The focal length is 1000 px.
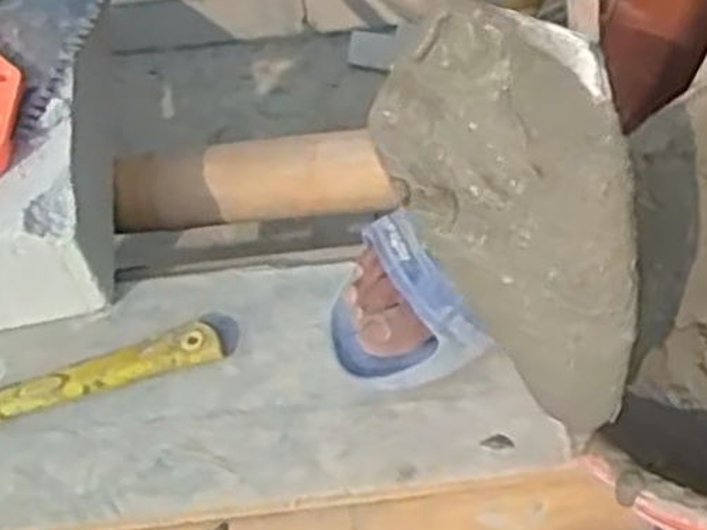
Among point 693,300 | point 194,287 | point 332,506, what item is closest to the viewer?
point 693,300

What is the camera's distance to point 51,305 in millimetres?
670

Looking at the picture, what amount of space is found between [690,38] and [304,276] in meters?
0.30

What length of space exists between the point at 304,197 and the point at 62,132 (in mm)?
191

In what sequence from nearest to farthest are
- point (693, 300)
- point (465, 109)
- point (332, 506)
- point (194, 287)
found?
point (465, 109)
point (693, 300)
point (332, 506)
point (194, 287)

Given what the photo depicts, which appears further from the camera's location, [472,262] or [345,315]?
[345,315]

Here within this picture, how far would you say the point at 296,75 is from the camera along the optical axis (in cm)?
279.4

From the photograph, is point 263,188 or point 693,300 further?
point 263,188

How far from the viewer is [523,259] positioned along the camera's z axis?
36.4cm

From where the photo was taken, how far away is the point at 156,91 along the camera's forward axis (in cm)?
280.9

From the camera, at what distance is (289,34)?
2825 mm

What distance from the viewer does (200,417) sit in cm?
63.4

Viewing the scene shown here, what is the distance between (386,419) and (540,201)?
296 millimetres

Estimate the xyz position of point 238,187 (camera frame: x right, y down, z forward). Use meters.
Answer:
(-0.086, -0.059, 0.754)

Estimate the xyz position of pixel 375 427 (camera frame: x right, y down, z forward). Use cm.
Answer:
(1.4, 10.0, 62.3)

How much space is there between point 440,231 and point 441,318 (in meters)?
0.25

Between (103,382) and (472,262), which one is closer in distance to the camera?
(472,262)

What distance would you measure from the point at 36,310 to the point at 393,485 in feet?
0.87

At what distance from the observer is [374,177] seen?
75.7 cm

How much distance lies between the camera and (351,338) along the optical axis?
647 mm

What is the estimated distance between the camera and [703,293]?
498 millimetres

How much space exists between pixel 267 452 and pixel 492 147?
0.33 meters

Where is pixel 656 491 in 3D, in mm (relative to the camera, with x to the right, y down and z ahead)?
(116, 86, 382)
